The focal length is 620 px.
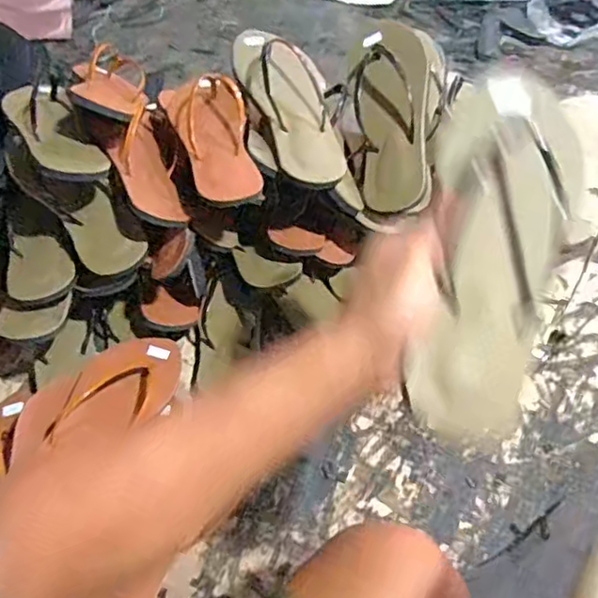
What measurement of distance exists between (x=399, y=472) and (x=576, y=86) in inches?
29.73

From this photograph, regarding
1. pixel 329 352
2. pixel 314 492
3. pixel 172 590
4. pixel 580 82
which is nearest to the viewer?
pixel 329 352

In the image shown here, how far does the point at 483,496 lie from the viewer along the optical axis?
64.3 cm

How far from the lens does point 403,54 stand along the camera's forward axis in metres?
0.731

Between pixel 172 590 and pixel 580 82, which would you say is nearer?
pixel 172 590

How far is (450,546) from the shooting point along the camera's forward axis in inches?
24.11

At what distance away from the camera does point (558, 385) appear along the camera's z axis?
0.717 m

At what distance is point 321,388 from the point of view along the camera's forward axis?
0.362m

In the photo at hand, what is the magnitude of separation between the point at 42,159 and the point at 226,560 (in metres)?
0.441

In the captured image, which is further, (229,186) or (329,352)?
(229,186)

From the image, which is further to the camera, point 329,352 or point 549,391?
point 549,391

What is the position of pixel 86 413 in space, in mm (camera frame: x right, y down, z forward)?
(-226, 121, 651)

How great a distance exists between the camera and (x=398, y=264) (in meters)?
0.375

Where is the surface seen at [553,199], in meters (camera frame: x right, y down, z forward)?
(0.152, -0.059, 0.377)

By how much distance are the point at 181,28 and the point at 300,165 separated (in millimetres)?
767

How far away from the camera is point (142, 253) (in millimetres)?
673

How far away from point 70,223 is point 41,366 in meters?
0.170

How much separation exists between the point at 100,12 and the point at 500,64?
2.613 ft

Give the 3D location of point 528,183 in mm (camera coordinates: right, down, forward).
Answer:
(143, -72, 390)

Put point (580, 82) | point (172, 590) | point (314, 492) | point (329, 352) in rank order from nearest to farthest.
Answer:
1. point (329, 352)
2. point (172, 590)
3. point (314, 492)
4. point (580, 82)

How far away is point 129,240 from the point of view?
68.2cm

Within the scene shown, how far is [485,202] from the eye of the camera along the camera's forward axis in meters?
0.394

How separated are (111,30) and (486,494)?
109.2cm
